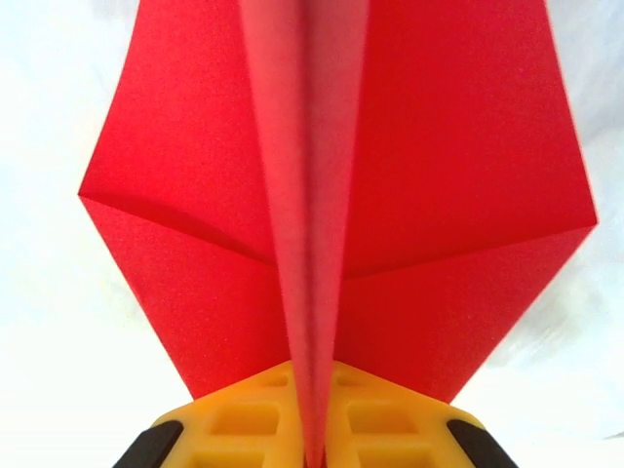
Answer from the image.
how far to strafe and how far to raise or lower to aim at the red paper at column 388, row 140
A rough figure will do. Don't use digits.
Answer: Fifteen millimetres to the right; fifty-six millimetres up.
How far ahead along the tool axis is the red paper at column 388, row 140 from the TCP? A rough figure will do. Don't use digits.
Answer: Nine millimetres.
